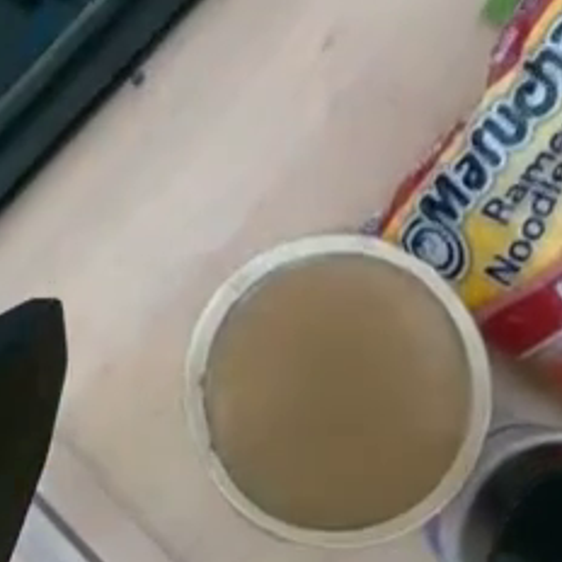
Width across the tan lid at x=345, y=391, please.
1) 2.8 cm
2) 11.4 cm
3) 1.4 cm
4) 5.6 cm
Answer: 4)
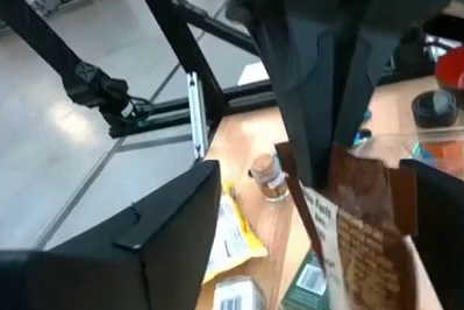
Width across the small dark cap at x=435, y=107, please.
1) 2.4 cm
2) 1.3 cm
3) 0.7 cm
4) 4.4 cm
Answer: 4)
